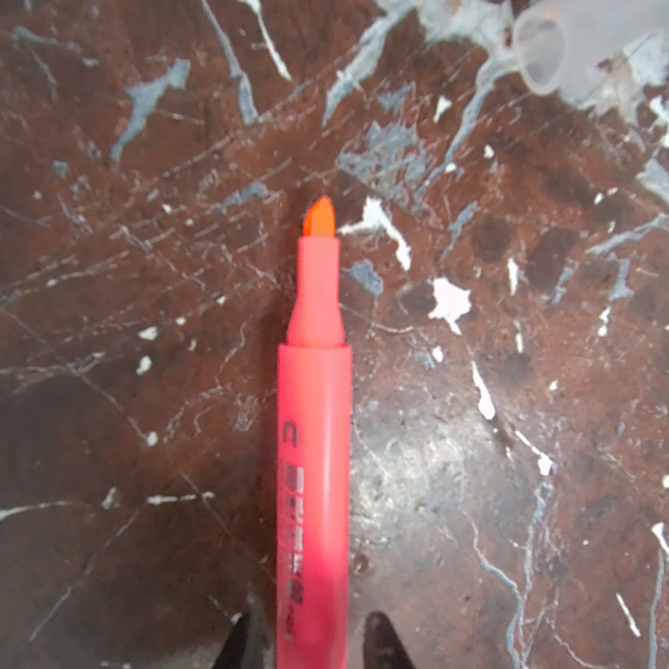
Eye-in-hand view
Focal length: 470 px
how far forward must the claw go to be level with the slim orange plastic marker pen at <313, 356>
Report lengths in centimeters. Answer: 1.9 cm
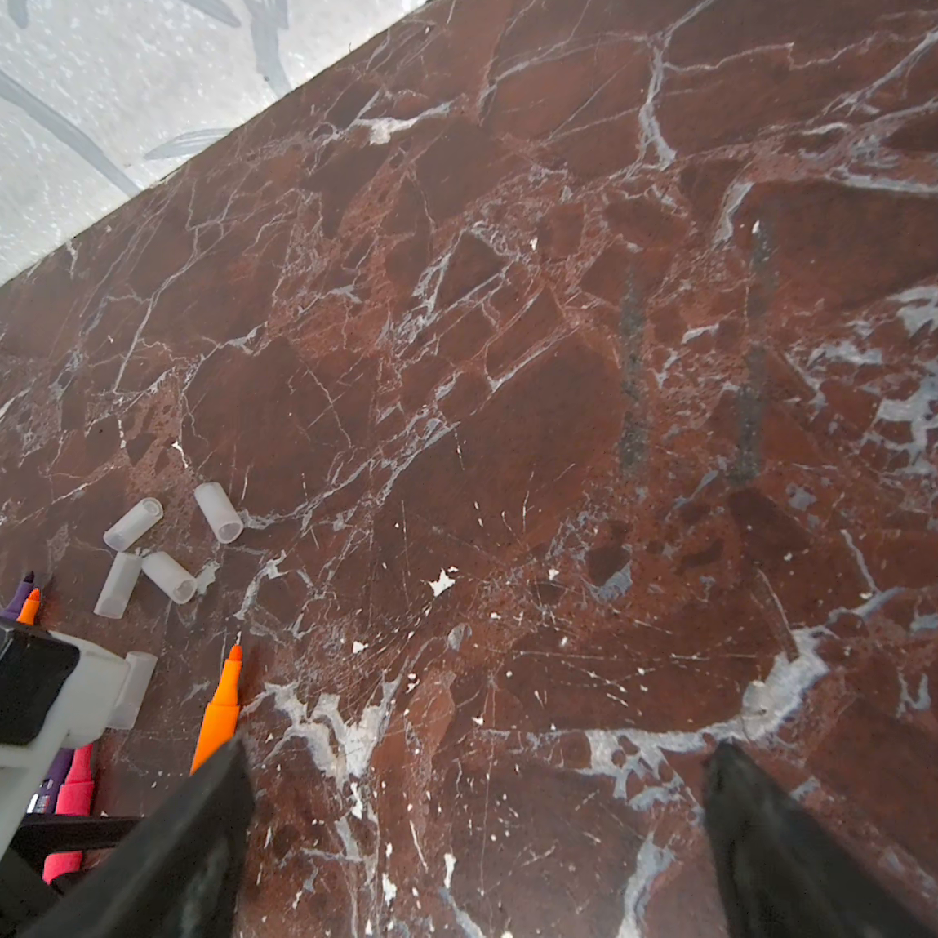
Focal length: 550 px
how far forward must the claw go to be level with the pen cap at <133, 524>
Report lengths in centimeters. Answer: 23.3 cm
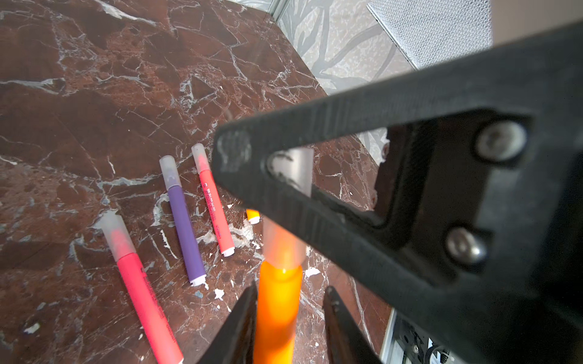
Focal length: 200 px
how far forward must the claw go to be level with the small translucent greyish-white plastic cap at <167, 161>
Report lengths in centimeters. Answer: 15.7 cm
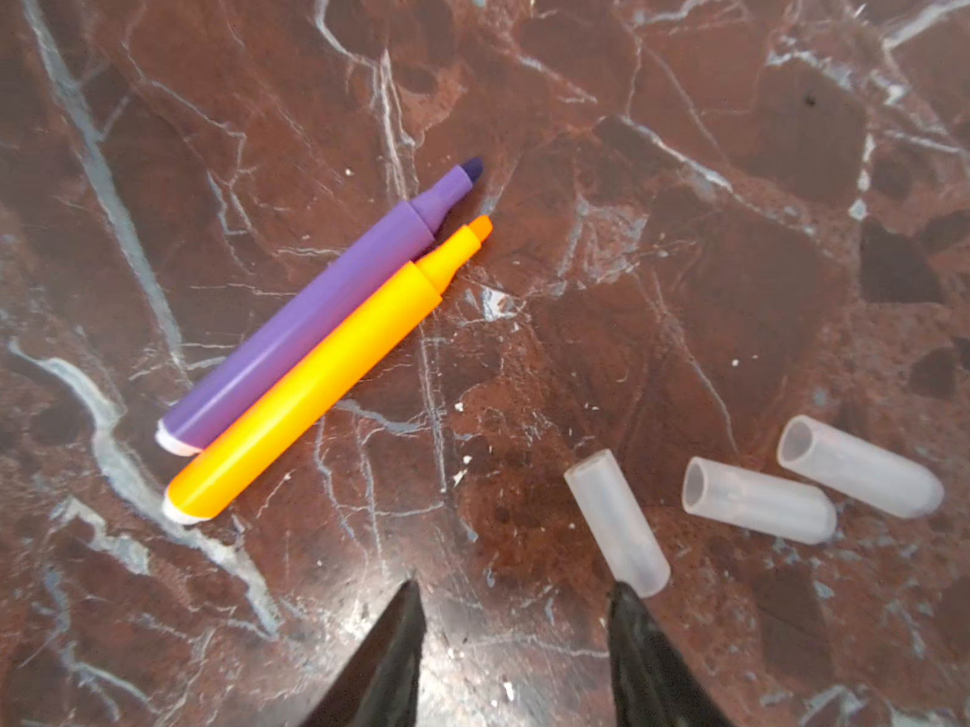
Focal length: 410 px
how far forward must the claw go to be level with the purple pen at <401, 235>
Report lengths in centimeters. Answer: 6.5 cm
